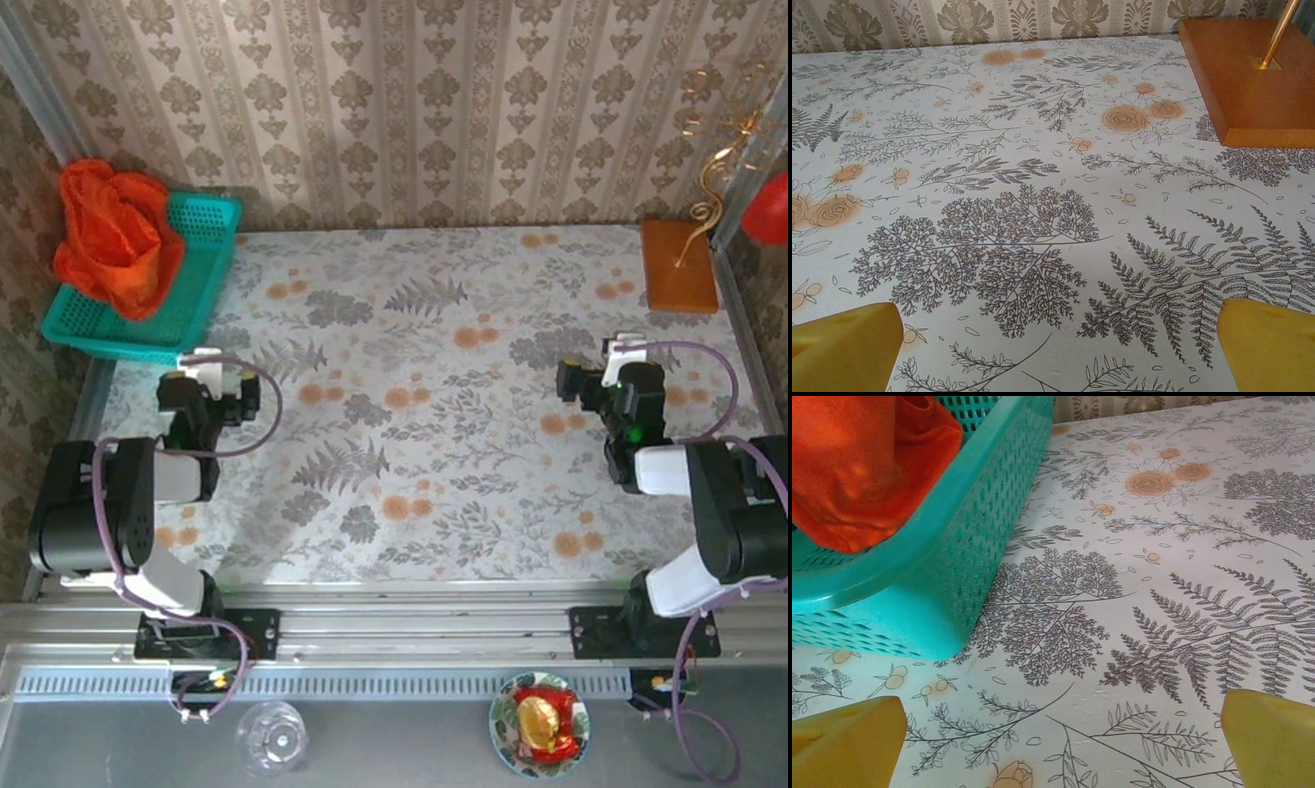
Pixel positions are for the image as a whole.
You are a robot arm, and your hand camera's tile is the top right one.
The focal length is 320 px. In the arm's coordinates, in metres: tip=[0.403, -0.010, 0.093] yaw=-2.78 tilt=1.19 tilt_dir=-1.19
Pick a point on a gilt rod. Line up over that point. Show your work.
Gilt rod: pixel (1280, 28)
Spot straight below the gripper: (1066, 383)
Gap right in the picture ≈ 0.202 m
Gap up in the picture ≈ 0.265 m
Picture right, in the arm's axes = (cos(yaw), sin(yaw)) = (cos(-2.78), sin(-2.78)) = (-0.935, -0.354)
Picture up, in the arm's axes = (-sin(yaw), cos(yaw)) = (0.354, -0.935)
Move = gap right × picture right + gap up × picture up = 0.202 × (-0.935, -0.354) + 0.265 × (0.354, -0.935) = (-0.095, -0.319) m
Goal = tip + move = (0.403, -0.010) + (-0.095, -0.319) = (0.308, -0.329) m
Length of the move = √((-0.095)² + (-0.319)²) = 0.333 m
Lined up before the move (within 0.02 m)? 0.333 ≥ 0.02, so no
